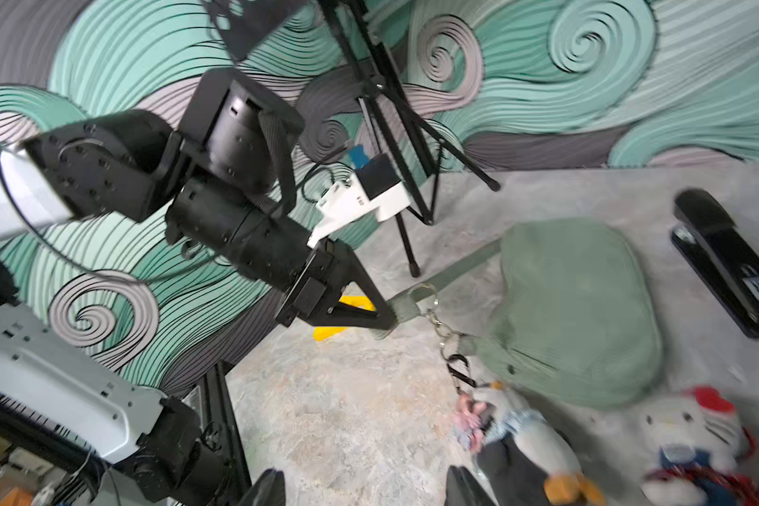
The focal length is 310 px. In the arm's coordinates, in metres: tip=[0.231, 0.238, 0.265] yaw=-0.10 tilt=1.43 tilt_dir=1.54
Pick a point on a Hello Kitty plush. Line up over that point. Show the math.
Hello Kitty plush: pixel (695, 434)
Spot straight below the gripper: below the image
Gap right in the image ≈ 0.136 m
Gap up in the image ≈ 0.053 m
Image right, in the arm's axes = (cos(yaw), sin(yaw)) = (cos(-0.10), sin(-0.10)) = (0.995, -0.100)
Image up, in the arm's axes = (-sin(yaw), cos(yaw)) = (0.100, 0.995)
Move = gap right × image right + gap up × image up = 0.136 × (0.995, -0.100) + 0.053 × (0.100, 0.995) = (0.141, 0.039) m
Goal = tip + move = (0.231, 0.238) + (0.141, 0.039) = (0.372, 0.277) m
Distance to move = √(0.141² + 0.039²) = 0.146 m
Lined up already (within 0.02 m)? 0.146 ≥ 0.02, so no
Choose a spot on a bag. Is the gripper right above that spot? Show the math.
Bag: pixel (571, 341)
Spot straight below the gripper: below the image
Gap right in the image ≈ 0.115 m
Gap up in the image ≈ 0.174 m
Image right, in the arm's axes = (cos(yaw), sin(yaw)) = (cos(-0.10), sin(-0.10)) = (0.995, -0.100)
Image up, in the arm's axes = (-sin(yaw), cos(yaw)) = (0.100, 0.995)
Move = gap right × image right + gap up × image up = 0.115 × (0.995, -0.100) + 0.174 × (0.100, 0.995) = (0.132, 0.162) m
Goal = tip + move = (0.231, 0.238) + (0.132, 0.162) = (0.363, 0.400) m
Distance to move = √(0.132² + 0.162²) = 0.209 m
Lined up (within 0.02 m)? 0.209 ≥ 0.02, so no
